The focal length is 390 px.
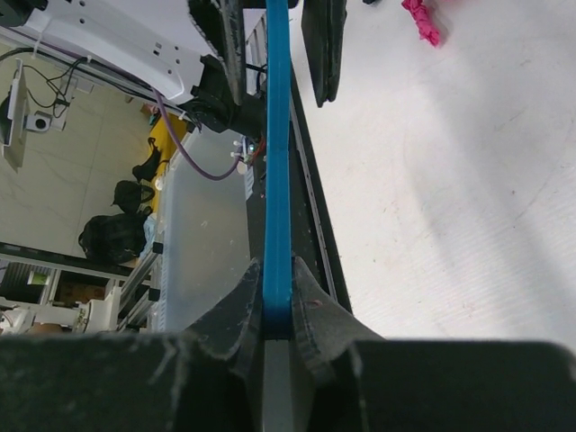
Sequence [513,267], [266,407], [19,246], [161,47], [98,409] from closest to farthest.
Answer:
1. [98,409]
2. [513,267]
3. [266,407]
4. [161,47]
5. [19,246]

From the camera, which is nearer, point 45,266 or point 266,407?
point 266,407

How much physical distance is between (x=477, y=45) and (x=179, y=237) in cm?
67.6

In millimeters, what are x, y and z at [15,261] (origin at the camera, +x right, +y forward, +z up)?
(-1742, 2410, -288)

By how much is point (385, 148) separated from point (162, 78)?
0.987 feet

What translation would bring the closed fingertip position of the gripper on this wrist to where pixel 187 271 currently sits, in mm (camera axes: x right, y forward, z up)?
(-194, 607, -90)

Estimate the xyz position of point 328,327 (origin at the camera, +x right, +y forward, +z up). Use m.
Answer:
(0.008, 0.081, -0.023)

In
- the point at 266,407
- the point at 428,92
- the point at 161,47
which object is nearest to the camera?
the point at 428,92

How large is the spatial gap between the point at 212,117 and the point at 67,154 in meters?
2.79

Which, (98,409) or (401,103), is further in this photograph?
(401,103)

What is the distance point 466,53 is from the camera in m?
0.34

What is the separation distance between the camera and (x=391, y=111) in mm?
403

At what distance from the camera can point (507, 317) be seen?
0.844 feet

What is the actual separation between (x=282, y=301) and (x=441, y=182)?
266mm

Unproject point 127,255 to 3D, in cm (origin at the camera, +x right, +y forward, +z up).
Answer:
(-108.9, 257.5, -25.8)

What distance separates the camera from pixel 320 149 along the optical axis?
490 millimetres

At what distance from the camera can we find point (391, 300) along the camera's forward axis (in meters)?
0.34

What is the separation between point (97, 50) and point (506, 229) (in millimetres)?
466

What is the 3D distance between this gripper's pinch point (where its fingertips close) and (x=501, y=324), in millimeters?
191

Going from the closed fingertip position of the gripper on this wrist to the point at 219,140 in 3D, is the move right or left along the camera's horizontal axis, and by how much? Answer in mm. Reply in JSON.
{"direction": "left", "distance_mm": 140}

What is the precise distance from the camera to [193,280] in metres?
0.71

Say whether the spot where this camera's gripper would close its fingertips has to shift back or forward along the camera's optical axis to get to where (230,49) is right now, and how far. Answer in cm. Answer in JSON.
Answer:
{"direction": "forward", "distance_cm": 4.7}

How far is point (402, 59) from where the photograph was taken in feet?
1.34

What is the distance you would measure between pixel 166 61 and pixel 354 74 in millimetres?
239

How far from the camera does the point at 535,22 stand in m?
0.30

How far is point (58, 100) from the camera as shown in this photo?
2.845 ft

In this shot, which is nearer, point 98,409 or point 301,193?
point 98,409
